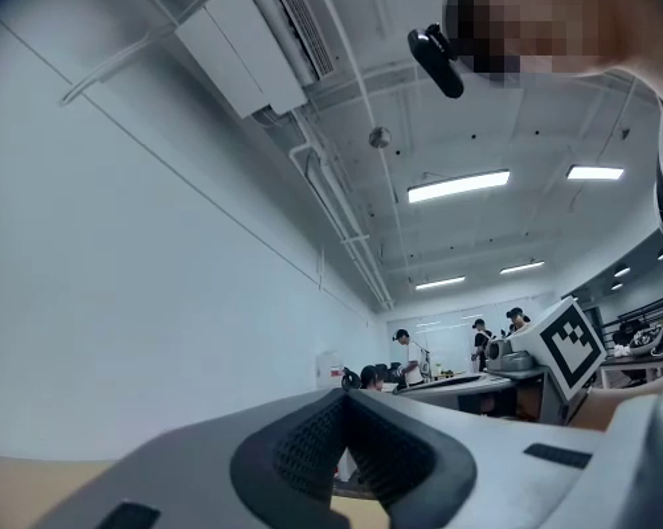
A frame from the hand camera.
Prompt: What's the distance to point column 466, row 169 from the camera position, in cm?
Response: 261.4 centimetres.

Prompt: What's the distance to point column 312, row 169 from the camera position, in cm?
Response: 184.1 centimetres.

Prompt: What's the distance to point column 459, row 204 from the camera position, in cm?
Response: 330.1 centimetres.

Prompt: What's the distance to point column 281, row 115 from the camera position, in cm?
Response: 145.9 centimetres.

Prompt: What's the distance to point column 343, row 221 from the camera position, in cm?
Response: 248.7 centimetres.

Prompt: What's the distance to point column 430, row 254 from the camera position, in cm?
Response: 486.9 centimetres.

